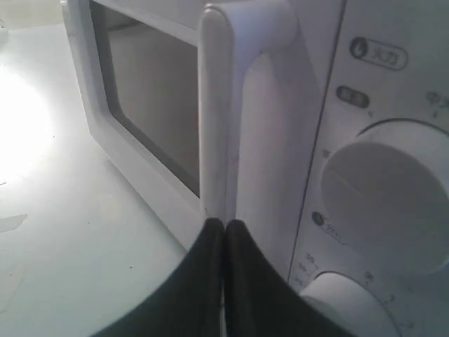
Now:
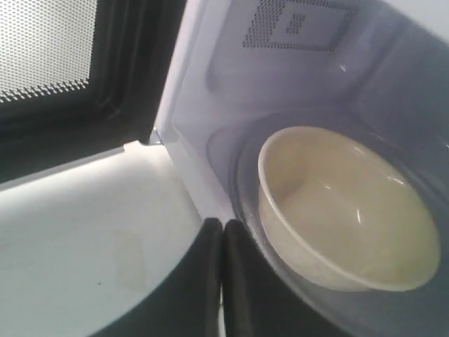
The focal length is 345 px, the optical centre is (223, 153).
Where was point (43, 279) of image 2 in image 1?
[50, 221]
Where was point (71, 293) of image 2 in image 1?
[69, 223]
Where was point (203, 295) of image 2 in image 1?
on the gripper
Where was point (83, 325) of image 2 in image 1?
[78, 236]
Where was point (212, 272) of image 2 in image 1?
on the gripper
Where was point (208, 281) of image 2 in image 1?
on the gripper
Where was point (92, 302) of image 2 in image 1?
[83, 225]
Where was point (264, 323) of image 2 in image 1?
on the gripper
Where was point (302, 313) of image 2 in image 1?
on the gripper
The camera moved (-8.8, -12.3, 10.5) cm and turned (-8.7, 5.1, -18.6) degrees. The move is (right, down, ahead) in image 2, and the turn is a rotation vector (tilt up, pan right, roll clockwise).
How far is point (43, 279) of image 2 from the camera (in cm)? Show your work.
In image 1: (50, 221)
Lens distortion: small
Corrected for the turn = (50, 221) rotated by (8.7, -5.1, 18.6) degrees = (6, 105)
Disparity in y = 105 - 279 = -174 px
Pixels from centre = 105 - 153 = -48 px
Depth = (focal length * move down - pixels from centre * move ahead) / disparity = (345 * (-12.3) - (-48) * 10.5) / (-174) = (-4243.5 - (-504)) / (-174) = -3739.5 / (-174) = 21.5 cm
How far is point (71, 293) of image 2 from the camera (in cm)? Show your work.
In image 1: (69, 223)
Lens distortion: small
Corrected for the turn = (69, 223) rotated by (8.7, -5.1, 18.6) degrees = (26, 113)
Disparity in y = 113 - 293 = -180 px
Pixels from centre = 113 - 153 = -40 px
Depth = (focal length * move down - pixels from centre * move ahead) / disparity = (345 * (-12.3) - (-40) * 10.5) / (-180) = (-4243.5 - (-420)) / (-180) = -3823.5 / (-180) = 21.2 cm
